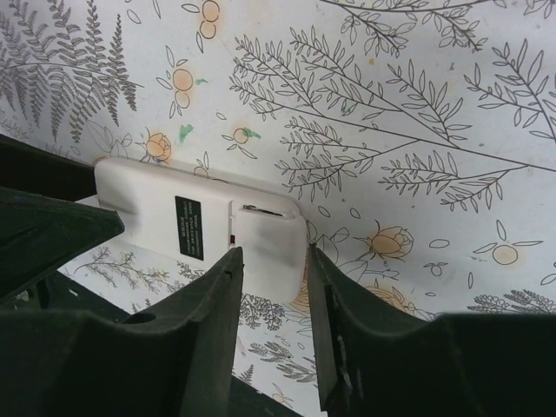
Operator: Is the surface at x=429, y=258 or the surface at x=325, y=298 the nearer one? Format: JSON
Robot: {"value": "surface at x=325, y=298"}
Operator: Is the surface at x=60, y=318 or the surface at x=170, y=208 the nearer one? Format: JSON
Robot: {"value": "surface at x=60, y=318"}
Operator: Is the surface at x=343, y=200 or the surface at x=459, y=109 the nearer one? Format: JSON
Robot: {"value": "surface at x=459, y=109"}
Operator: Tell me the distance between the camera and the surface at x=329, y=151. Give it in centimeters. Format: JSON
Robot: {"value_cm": 16}
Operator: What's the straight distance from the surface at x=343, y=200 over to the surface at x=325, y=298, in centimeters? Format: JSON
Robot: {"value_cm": 8}
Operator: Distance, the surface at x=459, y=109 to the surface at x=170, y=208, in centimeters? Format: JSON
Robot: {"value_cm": 15}
